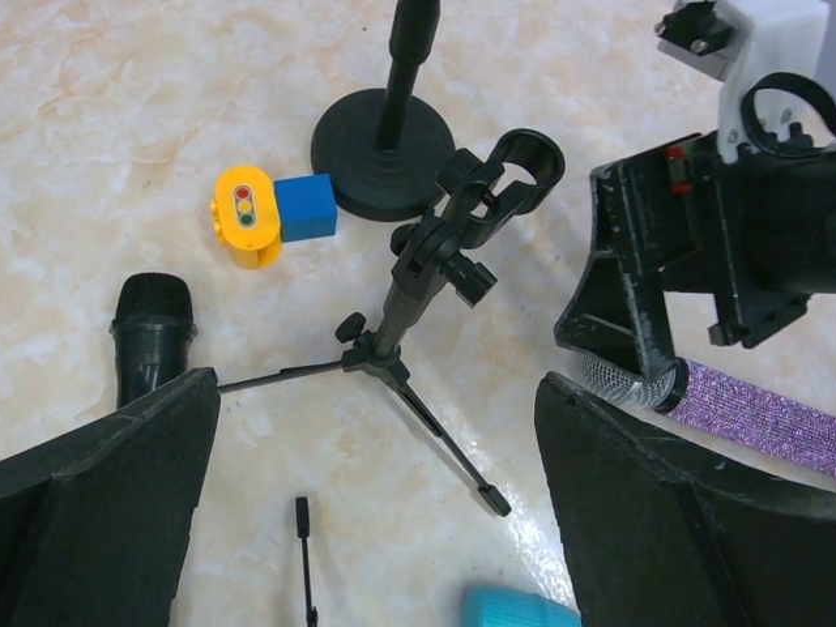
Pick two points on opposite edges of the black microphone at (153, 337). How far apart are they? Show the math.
Physical span: about 4.6 cm
Edges: (115, 341), (196, 334)
Apparent span = sqrt((196 - 115)^2 + (341 - 334)^2) = 81 px
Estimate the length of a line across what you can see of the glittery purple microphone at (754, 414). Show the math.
Physical span: about 3.8 cm
Edges: (745, 445), (763, 389)
Apparent span = sqrt((763 - 745)^2 + (445 - 389)^2) = 59 px
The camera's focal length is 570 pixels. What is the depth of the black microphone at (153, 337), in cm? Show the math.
Distance = focal length * physical span / apparent span = 570 * 4.6 / 81 = 32.4 cm
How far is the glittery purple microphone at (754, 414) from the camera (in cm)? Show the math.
Distance = focal length * physical span / apparent span = 570 * 3.8 / 59 = 36.7 cm
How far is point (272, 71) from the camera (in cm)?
44.7
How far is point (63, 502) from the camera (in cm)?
7.8
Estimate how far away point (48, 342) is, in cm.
36.0
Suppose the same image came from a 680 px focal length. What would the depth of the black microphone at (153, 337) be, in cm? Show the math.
Distance = focal length * physical span / apparent span = 680 * 4.6 / 81 = 38.6 cm
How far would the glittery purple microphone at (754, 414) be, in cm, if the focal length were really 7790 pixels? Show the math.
Distance = focal length * physical span / apparent span = 7790 * 3.8 / 59 = 501.7 cm
